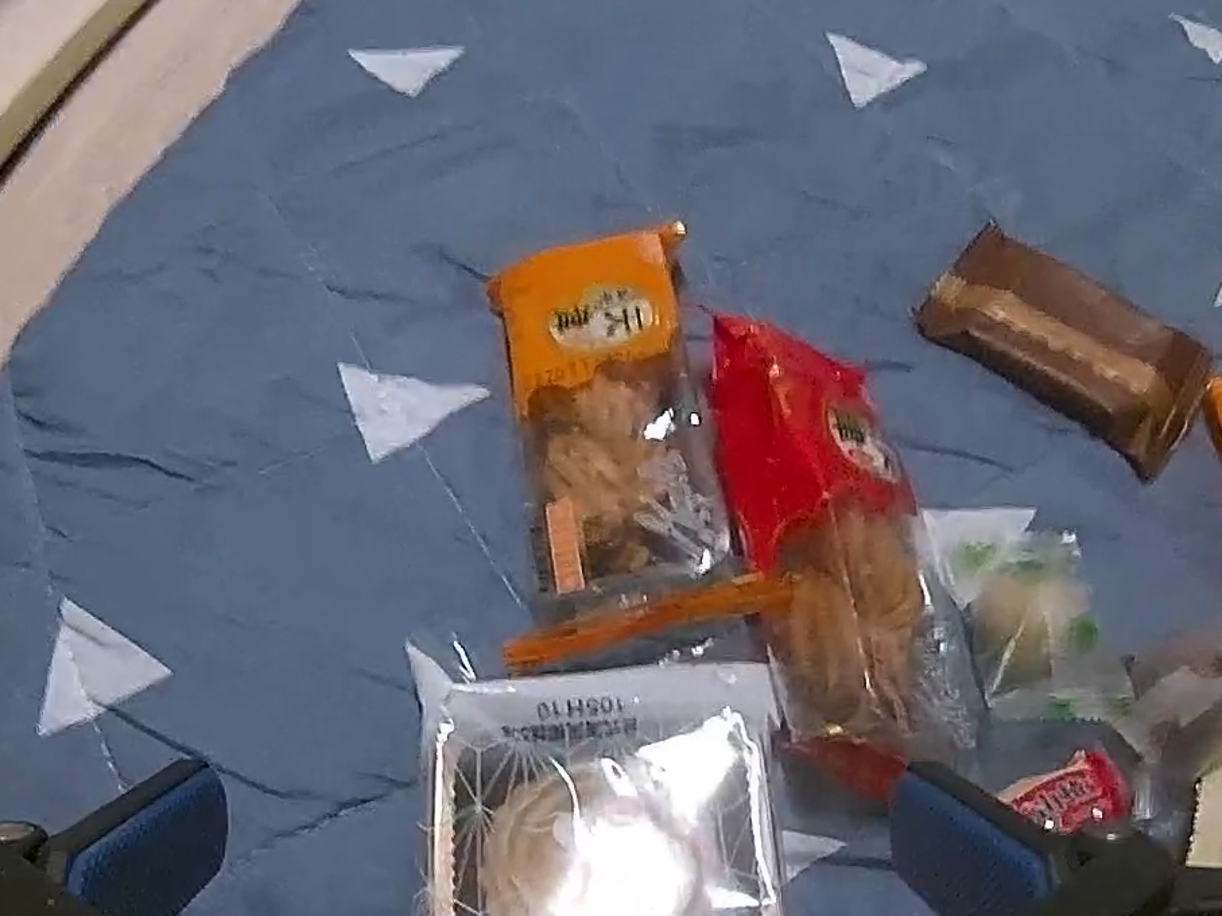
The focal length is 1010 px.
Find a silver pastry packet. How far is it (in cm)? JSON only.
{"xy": [601, 887], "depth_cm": 19.5}
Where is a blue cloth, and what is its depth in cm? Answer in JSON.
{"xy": [167, 468], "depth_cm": 27.4}
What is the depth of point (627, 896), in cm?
19.3
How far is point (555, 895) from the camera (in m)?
0.20
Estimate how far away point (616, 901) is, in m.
0.19
